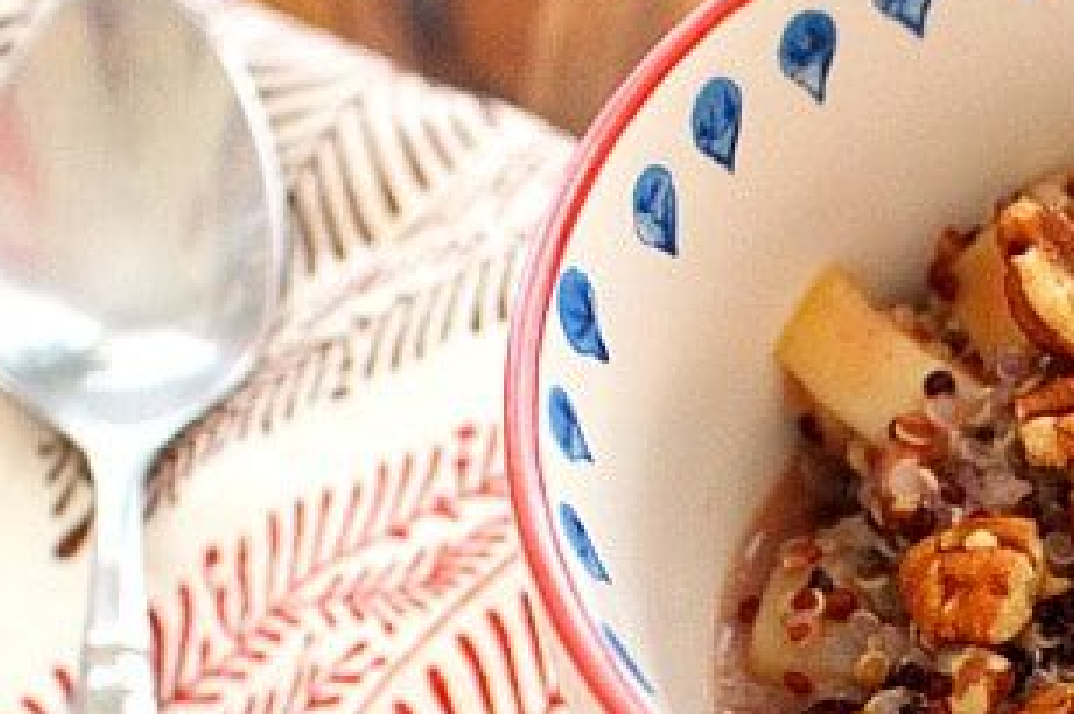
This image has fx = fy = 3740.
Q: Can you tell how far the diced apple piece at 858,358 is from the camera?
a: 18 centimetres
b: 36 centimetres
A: b
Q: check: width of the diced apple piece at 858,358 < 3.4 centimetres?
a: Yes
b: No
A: a
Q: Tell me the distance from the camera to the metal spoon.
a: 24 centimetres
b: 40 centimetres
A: b
